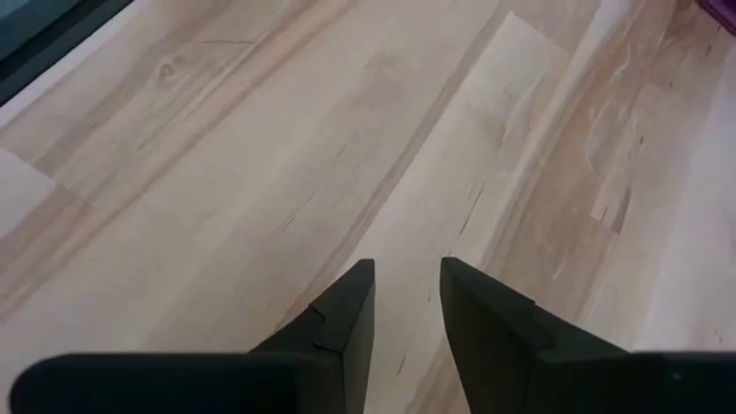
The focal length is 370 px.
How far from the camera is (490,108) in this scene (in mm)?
188

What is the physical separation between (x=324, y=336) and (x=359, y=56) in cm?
15.2

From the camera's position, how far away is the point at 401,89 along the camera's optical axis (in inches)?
7.08

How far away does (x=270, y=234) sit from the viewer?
5.84 inches

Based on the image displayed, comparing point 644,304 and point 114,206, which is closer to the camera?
point 114,206

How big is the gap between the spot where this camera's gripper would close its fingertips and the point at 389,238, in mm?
49

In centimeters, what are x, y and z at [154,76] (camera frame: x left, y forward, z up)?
(9.1, 15.6, 5.7)

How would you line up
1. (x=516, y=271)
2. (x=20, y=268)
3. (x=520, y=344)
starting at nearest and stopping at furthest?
(x=520, y=344) → (x=20, y=268) → (x=516, y=271)

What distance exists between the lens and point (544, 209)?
17.8 centimetres

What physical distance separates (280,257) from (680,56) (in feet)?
0.87

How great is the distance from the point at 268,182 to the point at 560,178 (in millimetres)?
141

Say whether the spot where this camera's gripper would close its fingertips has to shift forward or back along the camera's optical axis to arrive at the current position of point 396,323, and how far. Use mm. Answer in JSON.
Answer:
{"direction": "forward", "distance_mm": 40}

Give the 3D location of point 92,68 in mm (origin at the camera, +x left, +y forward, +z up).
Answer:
(115, 152, 58)

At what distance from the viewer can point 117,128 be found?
14.7 centimetres

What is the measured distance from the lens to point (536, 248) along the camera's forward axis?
0.562 feet

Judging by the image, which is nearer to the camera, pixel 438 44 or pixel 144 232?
pixel 144 232

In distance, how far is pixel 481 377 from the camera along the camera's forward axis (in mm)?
76

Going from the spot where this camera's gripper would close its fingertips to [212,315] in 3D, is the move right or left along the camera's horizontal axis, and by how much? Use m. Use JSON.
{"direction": "left", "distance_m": 0.069}

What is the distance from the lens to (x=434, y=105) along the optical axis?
0.18 m

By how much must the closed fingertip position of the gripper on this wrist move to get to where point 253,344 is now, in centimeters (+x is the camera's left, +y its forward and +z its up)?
(5.3, 2.7, -3.1)

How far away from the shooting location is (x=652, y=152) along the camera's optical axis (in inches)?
7.96

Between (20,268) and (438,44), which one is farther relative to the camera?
(438,44)

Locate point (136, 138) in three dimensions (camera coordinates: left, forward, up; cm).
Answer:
(9.4, 14.8, 2.9)

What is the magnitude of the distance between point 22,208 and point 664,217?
28.5 cm

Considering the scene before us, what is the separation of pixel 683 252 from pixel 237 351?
218 millimetres

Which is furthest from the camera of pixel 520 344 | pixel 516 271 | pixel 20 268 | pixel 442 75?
pixel 442 75

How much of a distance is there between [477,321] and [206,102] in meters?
0.14
